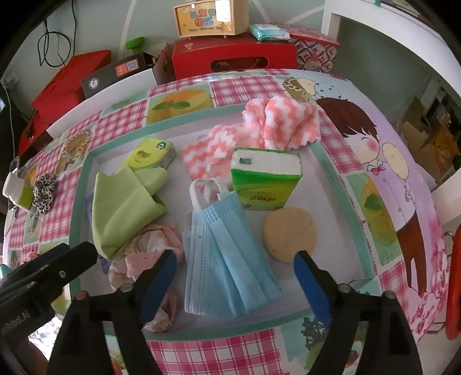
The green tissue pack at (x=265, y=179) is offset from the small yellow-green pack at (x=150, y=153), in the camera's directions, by 113 mm right, 40 mm down and 61 mm back.
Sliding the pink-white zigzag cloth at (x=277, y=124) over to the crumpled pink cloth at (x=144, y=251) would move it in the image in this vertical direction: down.
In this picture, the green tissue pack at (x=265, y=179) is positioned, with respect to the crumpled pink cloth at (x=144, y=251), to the right.
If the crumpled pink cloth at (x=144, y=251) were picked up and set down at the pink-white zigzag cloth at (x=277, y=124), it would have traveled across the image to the right.
